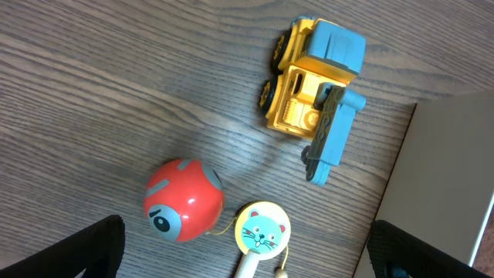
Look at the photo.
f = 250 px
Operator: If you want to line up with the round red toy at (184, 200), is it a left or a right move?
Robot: Left.
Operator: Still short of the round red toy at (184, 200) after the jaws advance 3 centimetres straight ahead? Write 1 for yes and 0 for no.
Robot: 1
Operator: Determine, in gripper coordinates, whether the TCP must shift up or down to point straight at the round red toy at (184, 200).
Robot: Down.
